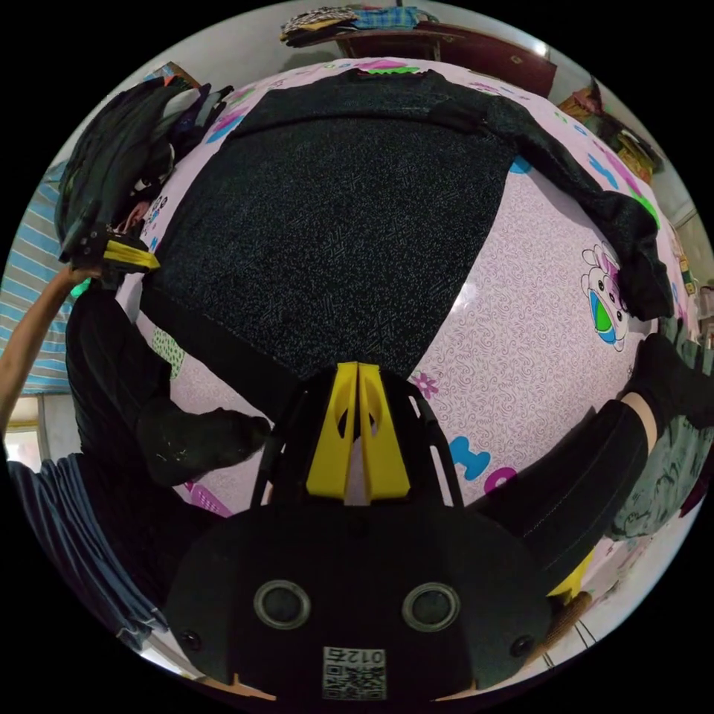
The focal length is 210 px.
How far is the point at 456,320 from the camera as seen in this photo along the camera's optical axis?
0.649 ft

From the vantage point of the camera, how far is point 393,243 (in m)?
0.205

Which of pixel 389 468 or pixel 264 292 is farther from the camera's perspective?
pixel 264 292

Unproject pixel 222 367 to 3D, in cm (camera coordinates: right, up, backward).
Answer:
(-17.8, -0.2, -24.6)

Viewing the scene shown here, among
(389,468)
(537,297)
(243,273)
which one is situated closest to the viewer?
(389,468)

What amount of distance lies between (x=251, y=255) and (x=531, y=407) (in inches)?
15.24

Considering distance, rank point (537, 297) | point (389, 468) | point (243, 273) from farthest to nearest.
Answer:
point (243, 273) → point (537, 297) → point (389, 468)

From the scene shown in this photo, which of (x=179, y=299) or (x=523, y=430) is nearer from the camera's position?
(x=523, y=430)

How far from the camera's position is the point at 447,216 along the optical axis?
19.2 centimetres

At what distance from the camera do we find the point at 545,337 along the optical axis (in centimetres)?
18.0

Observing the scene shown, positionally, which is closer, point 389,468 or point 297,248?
point 389,468

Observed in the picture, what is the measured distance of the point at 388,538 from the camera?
4.2 cm

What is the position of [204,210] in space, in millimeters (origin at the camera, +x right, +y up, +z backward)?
(-285, 290, -264)

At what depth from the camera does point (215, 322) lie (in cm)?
24.7

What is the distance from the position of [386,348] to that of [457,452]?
135mm

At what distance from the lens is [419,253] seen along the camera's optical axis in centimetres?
20.0

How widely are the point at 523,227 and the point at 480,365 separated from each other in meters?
0.185

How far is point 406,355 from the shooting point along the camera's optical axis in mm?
206

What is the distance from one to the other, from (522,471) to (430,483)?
0.227 m

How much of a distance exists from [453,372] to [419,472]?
159mm

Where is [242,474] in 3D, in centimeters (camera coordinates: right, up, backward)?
(-17.2, -16.0, -26.2)

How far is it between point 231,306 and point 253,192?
0.198 meters

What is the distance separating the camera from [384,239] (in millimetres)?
207
